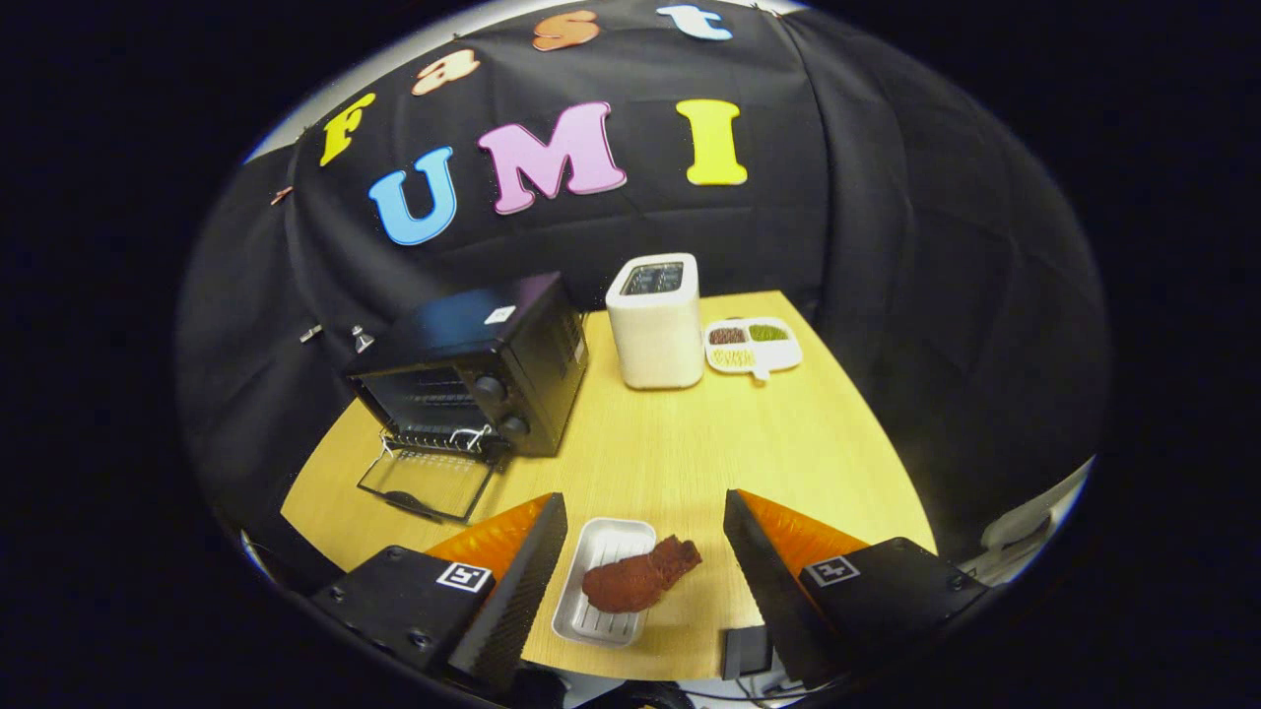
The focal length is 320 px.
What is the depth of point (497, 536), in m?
0.10
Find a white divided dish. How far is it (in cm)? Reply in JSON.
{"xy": [772, 355], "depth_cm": 45.8}
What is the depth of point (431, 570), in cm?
5.8
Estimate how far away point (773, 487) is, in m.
0.29
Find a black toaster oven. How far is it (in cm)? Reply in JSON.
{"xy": [466, 380], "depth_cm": 31.0}
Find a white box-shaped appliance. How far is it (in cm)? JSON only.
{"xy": [654, 291], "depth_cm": 39.9}
